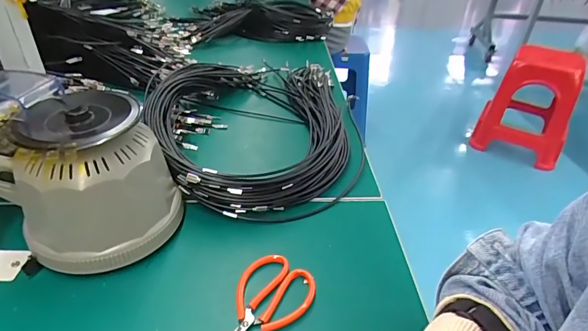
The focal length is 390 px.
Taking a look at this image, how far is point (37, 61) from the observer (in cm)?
46.9

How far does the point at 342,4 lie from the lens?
157.6cm

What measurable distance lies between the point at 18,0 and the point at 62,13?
42.8 cm

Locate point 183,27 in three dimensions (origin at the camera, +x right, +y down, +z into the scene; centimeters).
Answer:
(-29.2, -36.6, 102.4)

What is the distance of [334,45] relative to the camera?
1.645 m

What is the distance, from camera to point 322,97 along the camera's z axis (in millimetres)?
684

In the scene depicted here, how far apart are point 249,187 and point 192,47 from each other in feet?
1.968

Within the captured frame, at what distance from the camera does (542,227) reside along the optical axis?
35.7 cm

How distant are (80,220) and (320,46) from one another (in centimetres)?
80.4

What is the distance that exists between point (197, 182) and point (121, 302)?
5.67 inches

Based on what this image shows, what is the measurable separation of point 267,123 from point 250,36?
1.506 ft

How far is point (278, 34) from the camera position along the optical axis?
1.021 m

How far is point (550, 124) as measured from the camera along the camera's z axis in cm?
185.3

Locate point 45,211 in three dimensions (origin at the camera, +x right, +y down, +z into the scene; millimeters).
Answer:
(-274, 50, 426)

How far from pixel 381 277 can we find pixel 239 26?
32.44 inches

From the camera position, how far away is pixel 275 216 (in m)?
0.472

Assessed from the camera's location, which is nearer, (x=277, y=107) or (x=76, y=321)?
(x=76, y=321)

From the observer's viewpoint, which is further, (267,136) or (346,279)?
(267,136)

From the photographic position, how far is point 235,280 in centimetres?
40.3

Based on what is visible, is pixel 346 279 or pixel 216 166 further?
pixel 216 166

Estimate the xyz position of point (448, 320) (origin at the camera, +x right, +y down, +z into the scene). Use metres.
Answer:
(0.122, 0.122, 0.305)

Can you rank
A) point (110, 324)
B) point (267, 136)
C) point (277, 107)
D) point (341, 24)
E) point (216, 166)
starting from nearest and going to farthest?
point (110, 324) < point (216, 166) < point (267, 136) < point (277, 107) < point (341, 24)

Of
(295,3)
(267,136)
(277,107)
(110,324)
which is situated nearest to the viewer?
(110,324)
